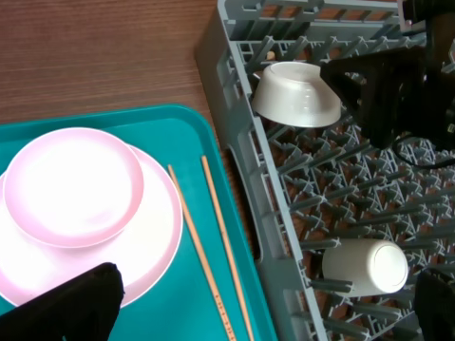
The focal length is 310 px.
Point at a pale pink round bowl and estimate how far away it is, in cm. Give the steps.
Pixel: (73, 182)
Edges: (73, 127), (73, 247)
Apparent size = 247 − 127 = 120 px
Actual size ≈ 12.4 cm
Distance from the camera = focal length × actual size / apparent size = 310 × 12.4 / 120 = 32.0 cm
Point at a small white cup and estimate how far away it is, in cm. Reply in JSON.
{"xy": [294, 100], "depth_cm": 36.5}
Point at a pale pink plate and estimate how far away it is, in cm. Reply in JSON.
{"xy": [27, 266], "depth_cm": 30.3}
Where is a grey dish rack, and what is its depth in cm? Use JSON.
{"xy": [332, 190], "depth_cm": 47.0}
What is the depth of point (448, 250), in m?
0.540
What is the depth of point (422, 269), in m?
0.500
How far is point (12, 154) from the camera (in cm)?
32.6
